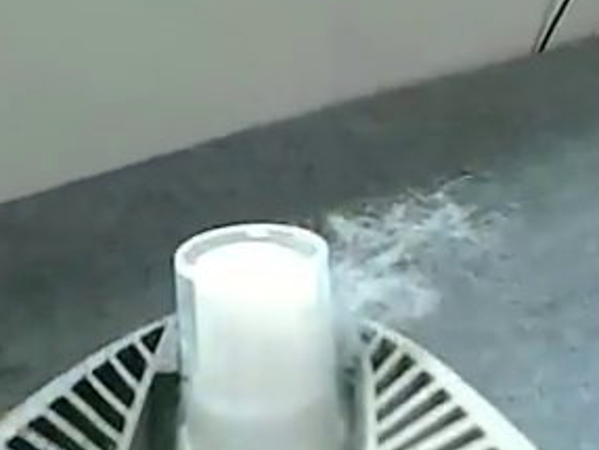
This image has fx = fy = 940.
For this image, determine the depth of the spot at pixel [74, 400]. Measure in millimeters. No need to be exact. Number only. -> 115
What distance is the spot at pixel [158, 59] from the camera at, in millimeters? No need to be exact. Number only. -> 547
Depth estimate for the spot at pixel [47, 373], please. Measure in millimeters. No need to be exact. Number only. -> 452
I need to know if the spot at pixel [139, 262] is closer than 270 mm to the camera. Yes or no? -> No
How far from the spot at pixel [47, 373] is the spot at pixel [139, 262], in millimeters? No need to be exact. Number only. -> 91
